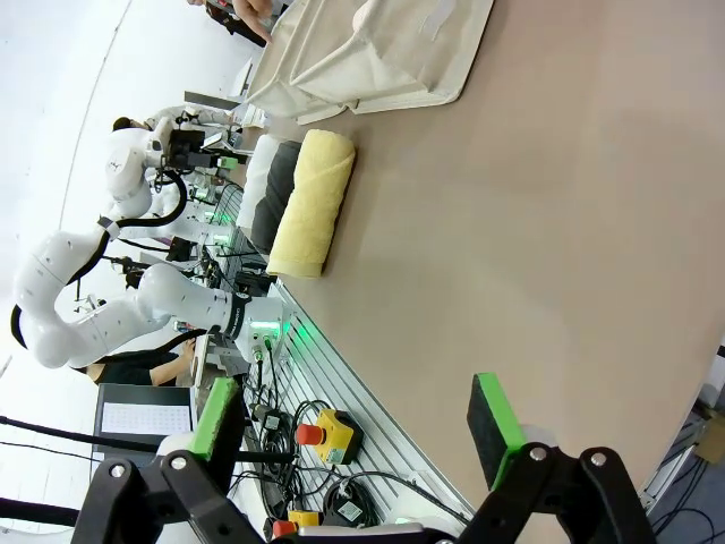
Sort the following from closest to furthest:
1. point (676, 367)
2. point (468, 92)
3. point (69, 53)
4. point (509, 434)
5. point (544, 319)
point (509, 434) → point (676, 367) → point (544, 319) → point (468, 92) → point (69, 53)

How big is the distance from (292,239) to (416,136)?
22.2cm

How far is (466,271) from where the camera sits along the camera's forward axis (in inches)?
13.79

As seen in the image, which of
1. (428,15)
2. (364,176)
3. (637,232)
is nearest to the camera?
(637,232)

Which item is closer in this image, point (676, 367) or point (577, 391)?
point (676, 367)

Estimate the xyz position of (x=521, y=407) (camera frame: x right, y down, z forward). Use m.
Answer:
(0.113, 0.091, 0.270)

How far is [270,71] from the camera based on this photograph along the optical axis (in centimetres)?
81.9

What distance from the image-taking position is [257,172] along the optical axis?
85.0 centimetres

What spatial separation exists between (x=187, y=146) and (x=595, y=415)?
0.859m

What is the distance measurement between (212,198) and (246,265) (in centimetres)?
146.1

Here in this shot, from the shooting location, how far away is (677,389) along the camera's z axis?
17.7 centimetres

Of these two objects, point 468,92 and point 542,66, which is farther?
point 468,92

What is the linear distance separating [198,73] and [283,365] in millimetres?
4929

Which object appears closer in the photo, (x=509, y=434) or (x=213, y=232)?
(x=509, y=434)

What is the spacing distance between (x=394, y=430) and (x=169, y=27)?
5617mm

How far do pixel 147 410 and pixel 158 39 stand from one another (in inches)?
197.28

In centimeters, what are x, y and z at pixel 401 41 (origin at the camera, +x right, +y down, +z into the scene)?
(3.6, -23.2, 35.3)

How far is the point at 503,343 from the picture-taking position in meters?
0.299

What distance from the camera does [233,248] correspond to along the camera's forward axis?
6.758 feet

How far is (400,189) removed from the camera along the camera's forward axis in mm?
466

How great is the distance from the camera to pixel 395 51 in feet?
1.170

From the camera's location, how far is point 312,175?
0.554 meters

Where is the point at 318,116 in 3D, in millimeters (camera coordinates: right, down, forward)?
(-89, -323, 767)
